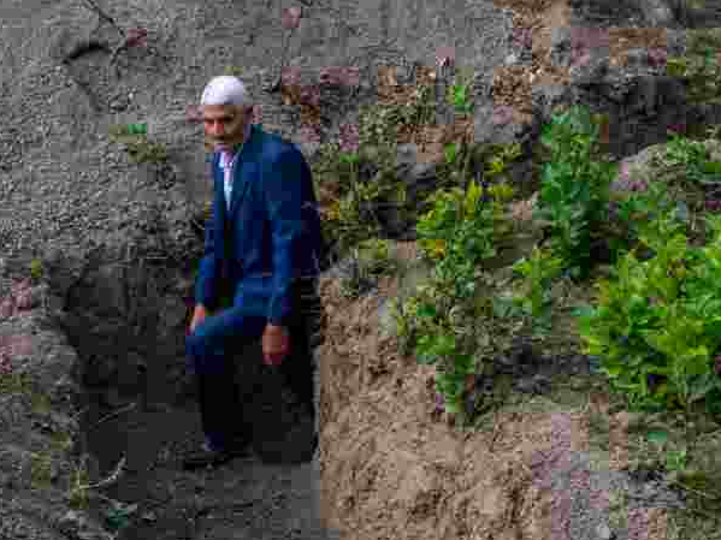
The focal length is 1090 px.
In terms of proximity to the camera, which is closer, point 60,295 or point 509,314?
point 509,314

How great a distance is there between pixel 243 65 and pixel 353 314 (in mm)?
2802

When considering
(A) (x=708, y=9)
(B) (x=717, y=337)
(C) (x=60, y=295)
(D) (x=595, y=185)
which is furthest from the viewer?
(A) (x=708, y=9)

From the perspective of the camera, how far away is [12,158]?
6036 mm

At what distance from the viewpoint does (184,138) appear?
20.6ft

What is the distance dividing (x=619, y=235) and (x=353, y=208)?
1424 mm

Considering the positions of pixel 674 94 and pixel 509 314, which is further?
pixel 674 94

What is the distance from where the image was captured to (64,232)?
18.3ft

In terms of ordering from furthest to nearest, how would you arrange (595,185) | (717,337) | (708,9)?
(708,9) → (595,185) → (717,337)

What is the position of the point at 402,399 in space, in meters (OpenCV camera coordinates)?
(0.16, 0.51, 4.35)

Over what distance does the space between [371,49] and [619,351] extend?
14.2ft

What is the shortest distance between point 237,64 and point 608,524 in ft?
14.9

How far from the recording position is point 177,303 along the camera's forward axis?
5.65m

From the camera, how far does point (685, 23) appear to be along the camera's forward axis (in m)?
8.98

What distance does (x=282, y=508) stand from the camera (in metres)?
4.92

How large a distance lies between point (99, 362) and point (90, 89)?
6.65 feet

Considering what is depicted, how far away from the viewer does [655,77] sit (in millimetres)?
7350

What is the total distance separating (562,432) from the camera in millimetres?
3647

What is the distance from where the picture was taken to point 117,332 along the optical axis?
18.1 feet

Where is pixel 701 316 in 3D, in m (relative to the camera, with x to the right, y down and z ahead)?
(1.01, 0.14, 3.37)

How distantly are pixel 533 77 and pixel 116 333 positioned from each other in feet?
11.3

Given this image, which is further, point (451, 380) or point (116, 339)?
point (116, 339)

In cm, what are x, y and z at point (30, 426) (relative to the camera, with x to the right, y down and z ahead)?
(-126, 60, 409)
